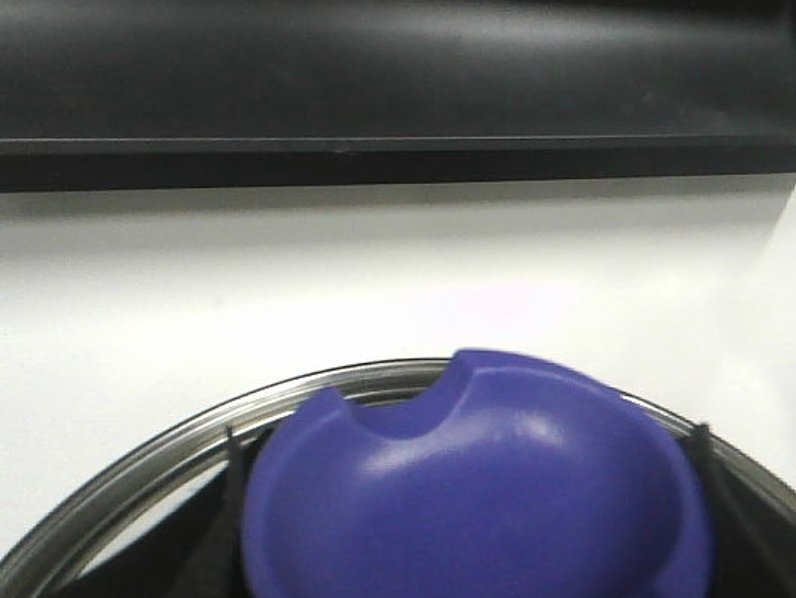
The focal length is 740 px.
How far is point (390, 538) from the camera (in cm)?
9.1
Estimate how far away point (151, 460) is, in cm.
21.7
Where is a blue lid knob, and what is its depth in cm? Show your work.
Pixel: (506, 515)
Opposite edges: (246, 508), (704, 508)
Size in pixels = 704 − 246 = 458 px
Actual size ≈ 5.5 cm
Distance = focal length × actual size / size in pixels = 740 × 5.5 / 458 = 8.9 cm
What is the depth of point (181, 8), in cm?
32.2
